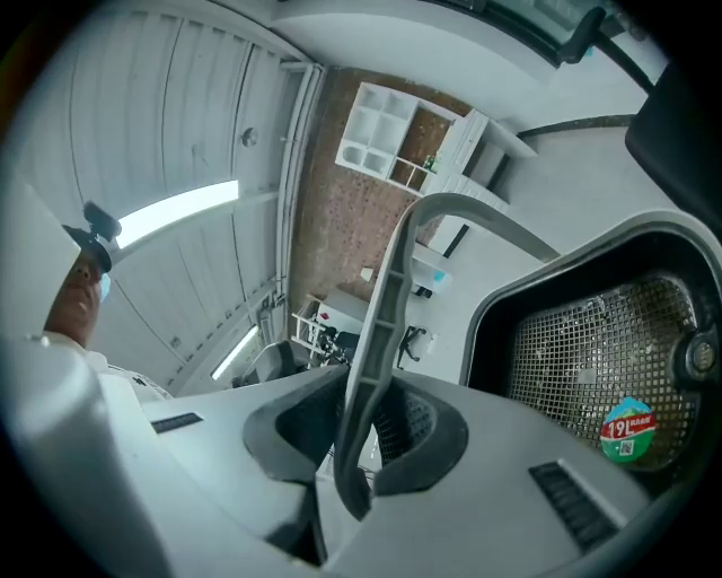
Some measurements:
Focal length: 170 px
Input: Please give distance of point (382, 222) from the handle @ (389, 295).
Output: 2.49 m
Input: Which is at less depth: point (502, 254) or the handle @ (389, 295)?
Output: The handle @ (389, 295)
Input: how far away is point (235, 149) from the camera in this shot
Output: 1.33 m
Input: Tell me the distance between point (235, 149) and point (502, 254).
Output: 2.91 m
Input: Give me the range from the camera to point (429, 349).
Output: 1.79 m
Input: Which lies at a shorter distance from the camera: point (210, 210) or point (232, 287)?
Output: Point (210, 210)
